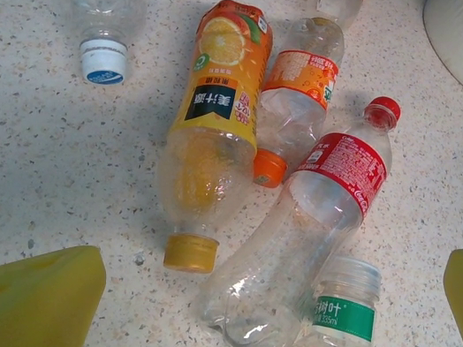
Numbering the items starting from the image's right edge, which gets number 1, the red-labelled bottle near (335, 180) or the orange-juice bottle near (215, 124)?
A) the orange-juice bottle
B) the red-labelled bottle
B
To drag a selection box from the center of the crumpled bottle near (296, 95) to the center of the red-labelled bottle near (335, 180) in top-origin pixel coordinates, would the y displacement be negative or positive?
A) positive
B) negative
A
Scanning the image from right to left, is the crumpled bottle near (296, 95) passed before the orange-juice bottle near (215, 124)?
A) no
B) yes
B
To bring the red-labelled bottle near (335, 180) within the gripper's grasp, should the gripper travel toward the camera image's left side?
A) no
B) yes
A
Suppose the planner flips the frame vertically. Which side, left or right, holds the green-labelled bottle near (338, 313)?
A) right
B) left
A
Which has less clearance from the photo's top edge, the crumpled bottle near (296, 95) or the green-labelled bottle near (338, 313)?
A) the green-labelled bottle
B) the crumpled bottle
B
